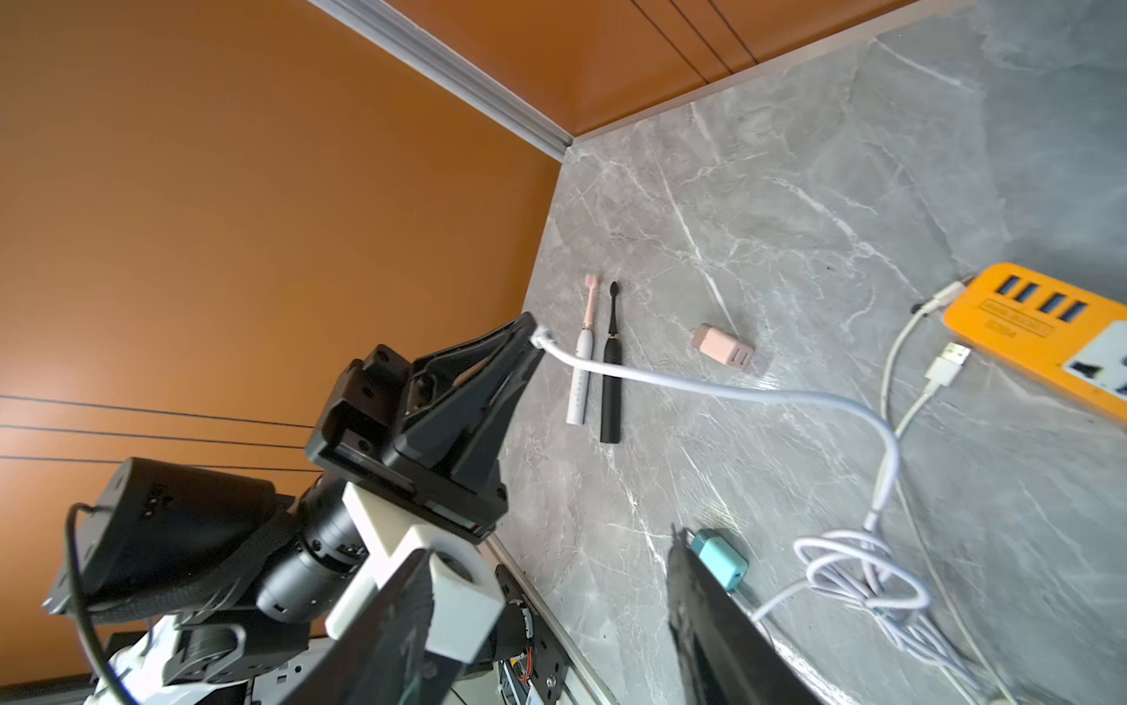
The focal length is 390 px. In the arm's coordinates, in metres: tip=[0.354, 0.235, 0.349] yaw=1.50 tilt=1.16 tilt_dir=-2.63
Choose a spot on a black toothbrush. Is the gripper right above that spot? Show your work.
Black toothbrush: at (611, 392)
Spot straight below the gripper: (919, 545)
Offset right in the image ≈ -0.271 m
Offset up in the image ≈ 0.167 m
Image right, in the arm's axes = (cos(yaw), sin(yaw)) = (cos(1.50), sin(1.50)) = (0.071, 0.997)
Image up, in the arm's axes = (-sin(yaw), cos(yaw)) = (-0.997, 0.071)
Move = offset right × image right + offset up × image up = -0.271 × (0.071, 0.997) + 0.167 × (-0.997, 0.071) = (-0.186, -0.258) m
Goal = tip + move = (0.354, 0.235) + (-0.186, -0.258) = (0.168, -0.023) m
Distance to move = √((-0.186)² + (-0.258)²) = 0.318 m
Lined up (within 0.02 m)? 0.318 ≥ 0.02, so no
